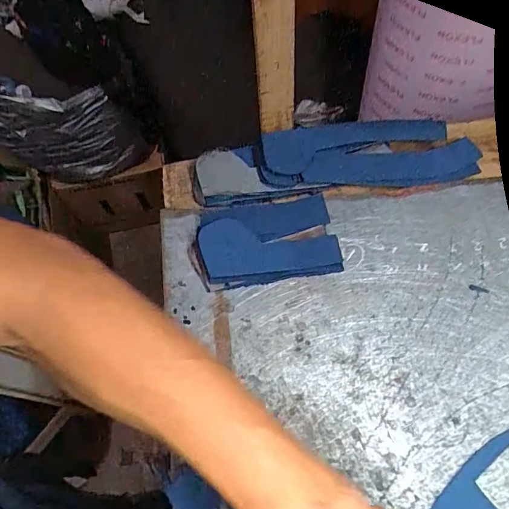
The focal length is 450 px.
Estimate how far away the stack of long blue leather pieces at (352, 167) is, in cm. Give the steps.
Opposite edges: (257, 155), (482, 155)
Real size ≈ 24.8 cm
Apparent size = 482 − 257 = 225 px
Depth = focal length × real size ÷ apparent size = 450 × 24.8 ÷ 225 = 49.6 cm
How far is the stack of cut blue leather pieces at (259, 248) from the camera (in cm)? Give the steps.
Opposite edges: (195, 258), (337, 237)
Real size ≈ 15.1 cm
Apparent size = √((337 − 195)² + (258 − 237)²) = 144 px
Depth = focal length × real size ÷ apparent size = 450 × 15.1 ÷ 144 = 47.2 cm
